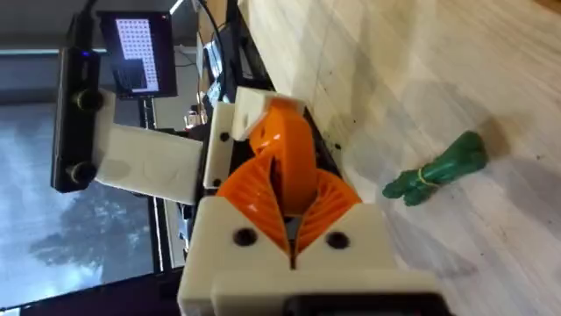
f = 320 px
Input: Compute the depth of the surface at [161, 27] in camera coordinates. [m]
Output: 1.711 m
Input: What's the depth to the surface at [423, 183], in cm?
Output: 26.8 cm
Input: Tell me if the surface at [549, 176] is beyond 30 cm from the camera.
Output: nope
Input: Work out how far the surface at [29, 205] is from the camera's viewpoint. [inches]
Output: 82.4 in
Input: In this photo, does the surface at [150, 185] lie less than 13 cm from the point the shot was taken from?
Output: nope
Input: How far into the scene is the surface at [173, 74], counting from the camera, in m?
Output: 1.924 m
